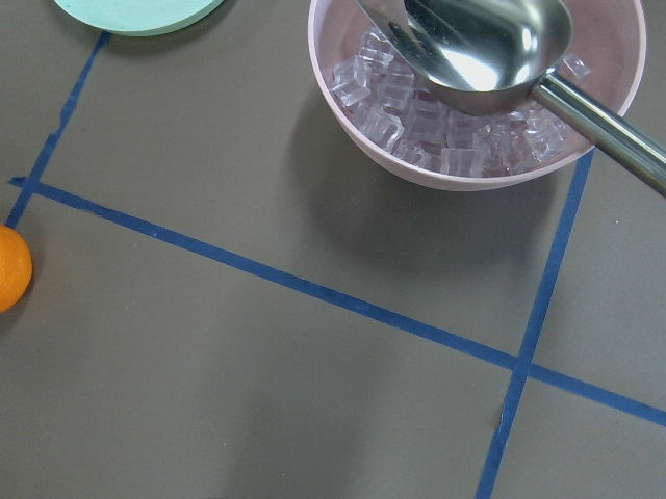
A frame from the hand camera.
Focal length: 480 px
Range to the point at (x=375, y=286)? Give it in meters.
The camera is 0.355 m from the point at (x=375, y=286).
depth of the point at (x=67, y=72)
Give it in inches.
Maybe 15.7 in.
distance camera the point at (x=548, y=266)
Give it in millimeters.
That's 352 mm.
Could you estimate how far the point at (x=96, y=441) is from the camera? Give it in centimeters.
Looks like 34.4 cm.
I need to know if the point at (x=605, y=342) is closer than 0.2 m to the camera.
Nope
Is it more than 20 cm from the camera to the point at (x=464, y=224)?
Yep
